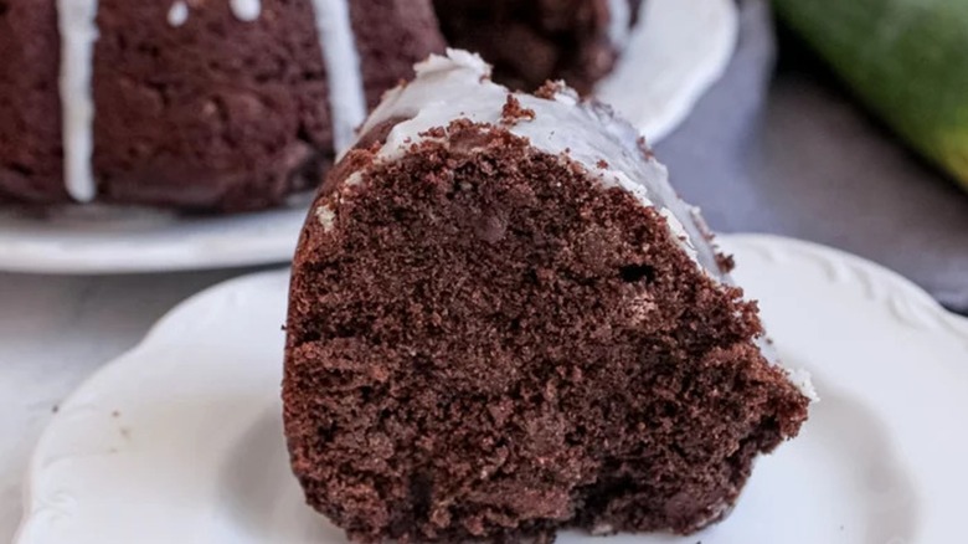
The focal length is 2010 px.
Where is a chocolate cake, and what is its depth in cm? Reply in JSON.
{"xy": [518, 330], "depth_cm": 32.6}
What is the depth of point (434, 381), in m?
0.33
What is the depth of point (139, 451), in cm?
34.9
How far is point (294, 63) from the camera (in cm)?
41.5
